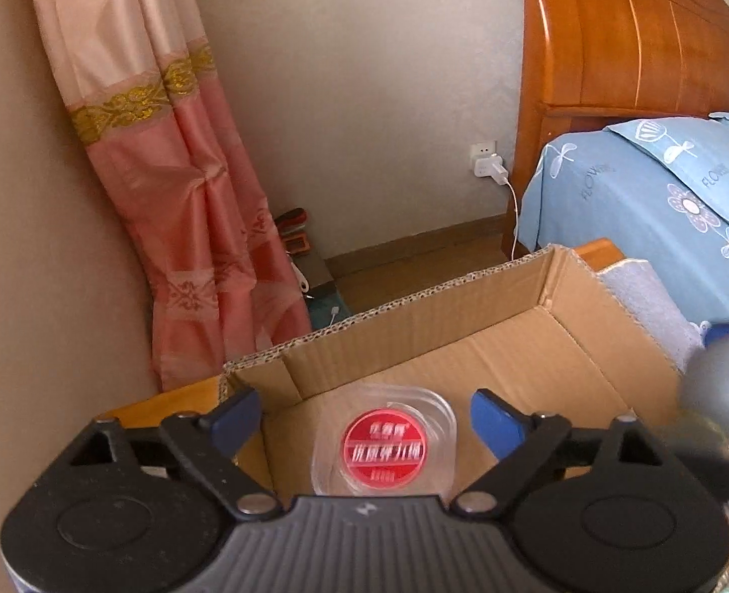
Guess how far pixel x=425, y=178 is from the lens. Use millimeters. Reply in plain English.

Pixel x=425, y=178 lies at roughly 984 mm from the camera.

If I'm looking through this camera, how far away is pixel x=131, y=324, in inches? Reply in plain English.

The camera is separated from pixel x=131, y=324 by 20.0 in.

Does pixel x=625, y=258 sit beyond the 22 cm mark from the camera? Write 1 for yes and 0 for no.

1

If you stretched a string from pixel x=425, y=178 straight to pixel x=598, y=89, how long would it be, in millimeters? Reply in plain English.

The actual distance between pixel x=425, y=178 and pixel x=598, y=89 is close to 540 mm.

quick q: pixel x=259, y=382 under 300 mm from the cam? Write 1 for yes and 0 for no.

1

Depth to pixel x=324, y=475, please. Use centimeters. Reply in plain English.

Along the camera's viewing axis, pixel x=324, y=475 is 17.6 cm out.

